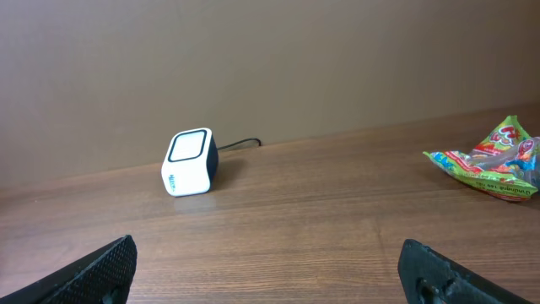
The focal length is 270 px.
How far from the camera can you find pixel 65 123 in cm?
67.5

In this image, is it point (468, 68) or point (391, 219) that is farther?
point (468, 68)

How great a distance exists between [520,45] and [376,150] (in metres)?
0.332

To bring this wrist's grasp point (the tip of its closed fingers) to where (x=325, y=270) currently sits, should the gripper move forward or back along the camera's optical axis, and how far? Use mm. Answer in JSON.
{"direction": "forward", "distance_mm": 212}

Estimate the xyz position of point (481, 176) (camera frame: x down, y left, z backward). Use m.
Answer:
(0.033, -0.281, -0.356)

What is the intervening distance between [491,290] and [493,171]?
381 millimetres

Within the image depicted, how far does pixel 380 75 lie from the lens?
557 mm

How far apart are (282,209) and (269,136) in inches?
9.87

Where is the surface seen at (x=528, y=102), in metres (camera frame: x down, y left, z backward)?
(-0.098, -0.532, -0.553)

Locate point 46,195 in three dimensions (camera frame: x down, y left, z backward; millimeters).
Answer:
(110, 545, -669)

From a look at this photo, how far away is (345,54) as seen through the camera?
1.791 feet

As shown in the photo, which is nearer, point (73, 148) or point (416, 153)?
point (416, 153)

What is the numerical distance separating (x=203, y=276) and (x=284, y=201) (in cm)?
16.5

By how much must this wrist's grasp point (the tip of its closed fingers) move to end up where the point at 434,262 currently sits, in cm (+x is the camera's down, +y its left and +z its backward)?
(-0.4, -4.7, 1.9)

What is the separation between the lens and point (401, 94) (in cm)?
56.9

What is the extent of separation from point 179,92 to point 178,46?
0.320ft

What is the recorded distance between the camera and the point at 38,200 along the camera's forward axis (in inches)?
25.58

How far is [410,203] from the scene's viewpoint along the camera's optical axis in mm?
372

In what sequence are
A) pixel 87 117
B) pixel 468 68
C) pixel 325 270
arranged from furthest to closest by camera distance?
pixel 87 117, pixel 468 68, pixel 325 270

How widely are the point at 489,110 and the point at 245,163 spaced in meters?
0.524

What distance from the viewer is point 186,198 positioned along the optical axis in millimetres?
513

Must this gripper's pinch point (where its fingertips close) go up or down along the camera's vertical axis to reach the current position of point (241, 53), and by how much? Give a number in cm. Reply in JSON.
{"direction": "up", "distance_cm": 23.5}

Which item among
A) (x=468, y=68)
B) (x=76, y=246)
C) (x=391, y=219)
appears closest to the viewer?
(x=391, y=219)

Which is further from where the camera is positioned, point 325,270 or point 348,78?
point 348,78

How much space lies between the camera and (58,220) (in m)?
0.539

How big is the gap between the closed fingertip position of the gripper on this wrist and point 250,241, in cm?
29.4

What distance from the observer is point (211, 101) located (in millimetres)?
616
